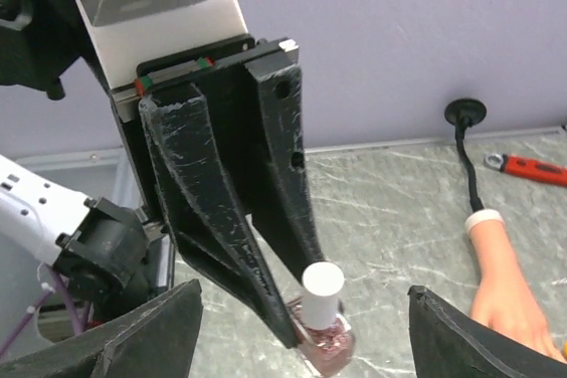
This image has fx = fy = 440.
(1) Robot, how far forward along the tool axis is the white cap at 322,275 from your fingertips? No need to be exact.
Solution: 0.02 m
